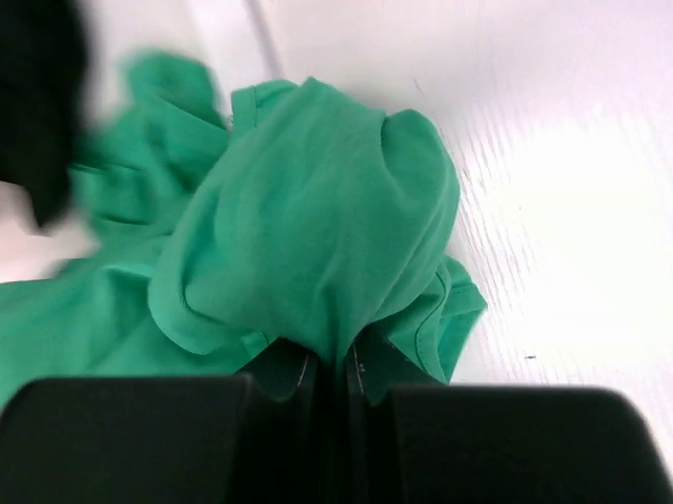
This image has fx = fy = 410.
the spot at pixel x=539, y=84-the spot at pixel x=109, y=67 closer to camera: The spot at pixel x=539, y=84.
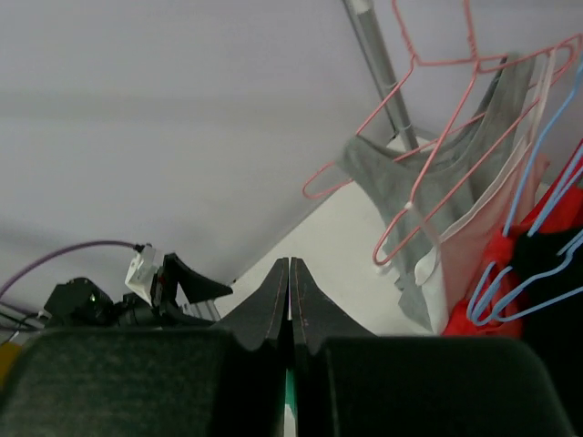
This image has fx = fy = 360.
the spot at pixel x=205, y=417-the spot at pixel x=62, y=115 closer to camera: The spot at pixel x=205, y=417.
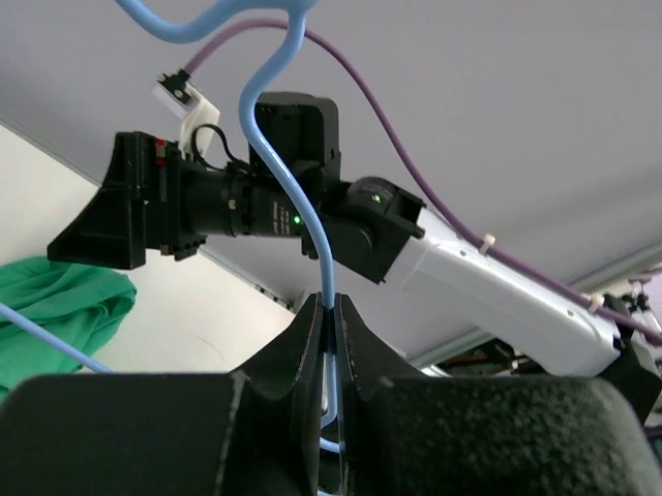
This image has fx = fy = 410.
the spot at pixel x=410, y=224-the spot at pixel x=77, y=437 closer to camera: The spot at pixel x=77, y=437.
